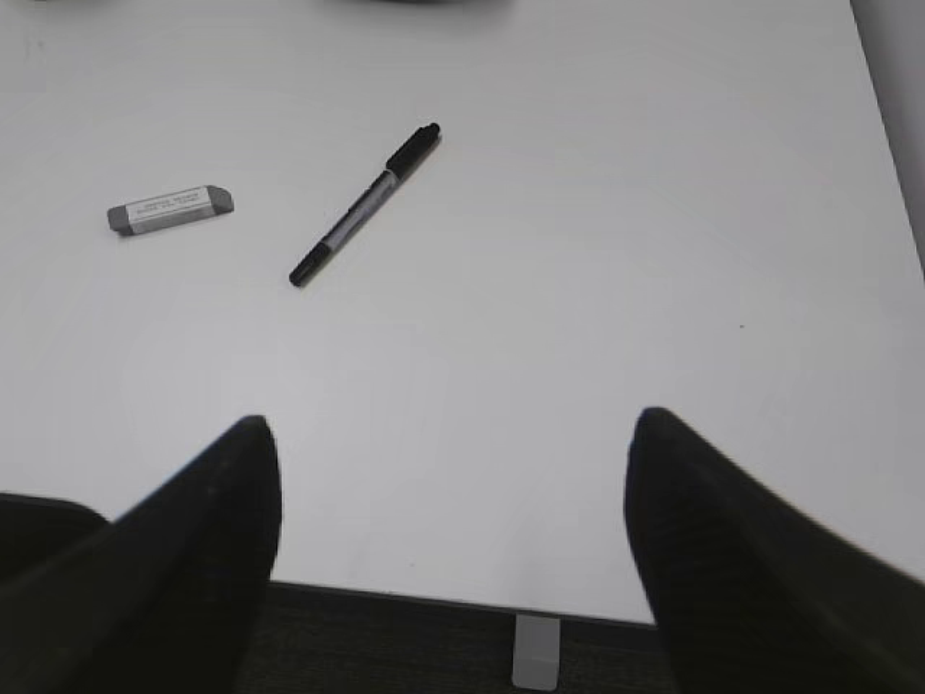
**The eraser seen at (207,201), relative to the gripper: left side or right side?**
left

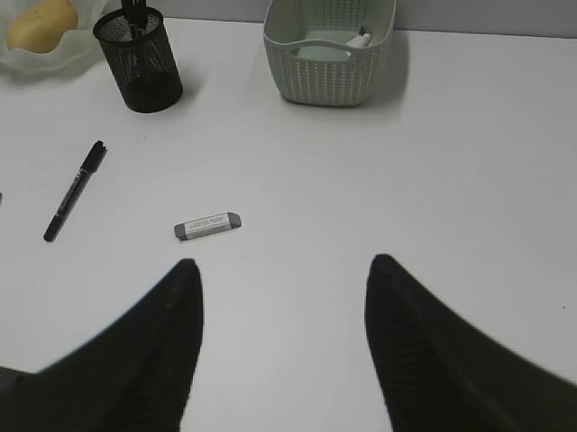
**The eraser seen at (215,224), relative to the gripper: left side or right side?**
left

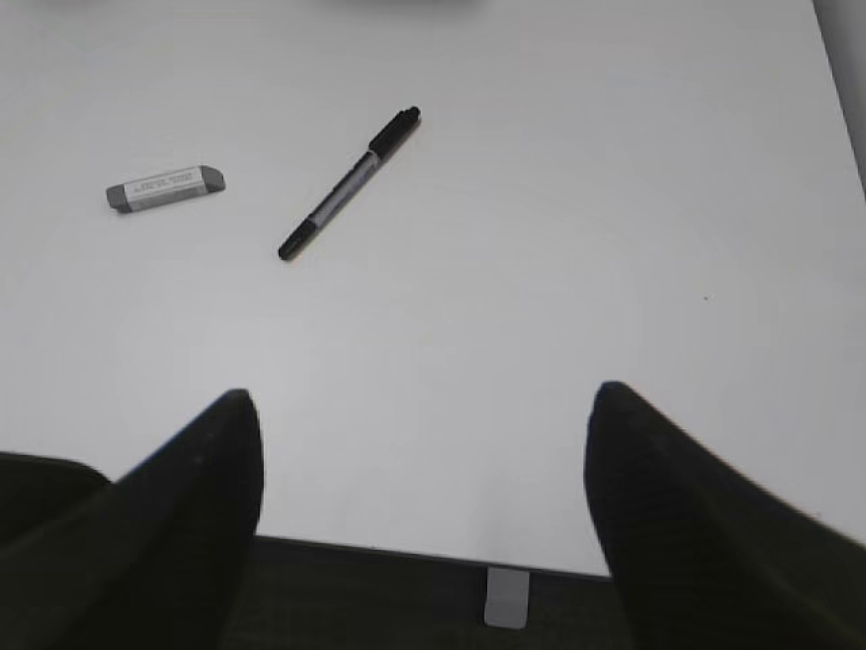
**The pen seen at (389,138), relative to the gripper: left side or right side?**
left

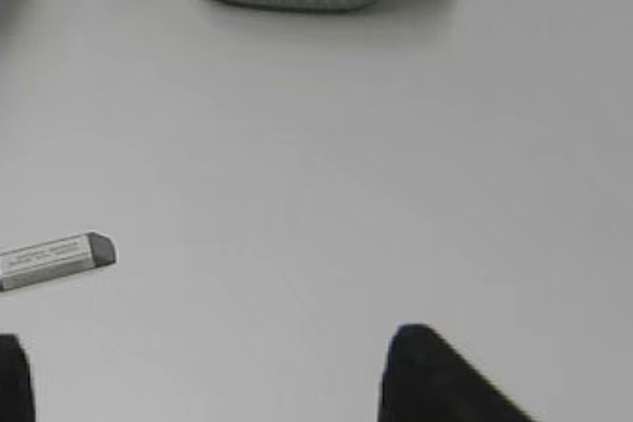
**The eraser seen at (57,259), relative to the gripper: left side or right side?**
left

